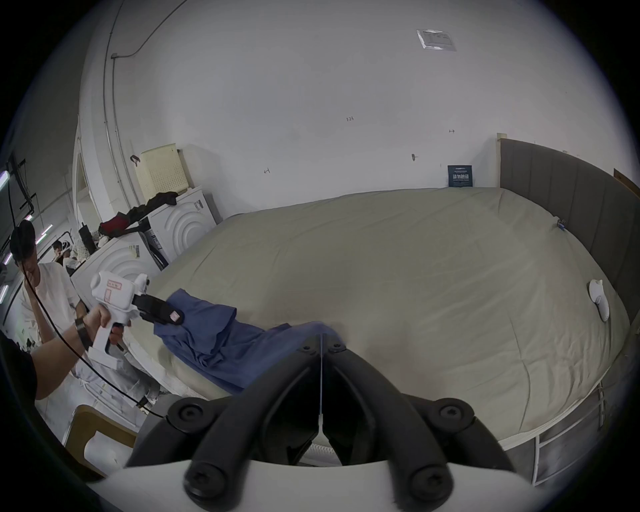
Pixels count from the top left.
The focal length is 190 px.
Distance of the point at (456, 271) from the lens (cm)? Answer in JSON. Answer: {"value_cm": 38.0}
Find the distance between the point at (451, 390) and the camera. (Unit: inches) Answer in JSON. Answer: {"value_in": 7.5}
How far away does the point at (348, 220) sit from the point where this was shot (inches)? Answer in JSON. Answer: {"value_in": 30.1}
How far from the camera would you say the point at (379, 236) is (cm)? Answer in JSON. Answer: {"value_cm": 59.8}
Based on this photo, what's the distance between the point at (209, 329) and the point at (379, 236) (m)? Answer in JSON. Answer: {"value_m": 0.542}
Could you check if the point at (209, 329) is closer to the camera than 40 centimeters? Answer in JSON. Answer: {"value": true}
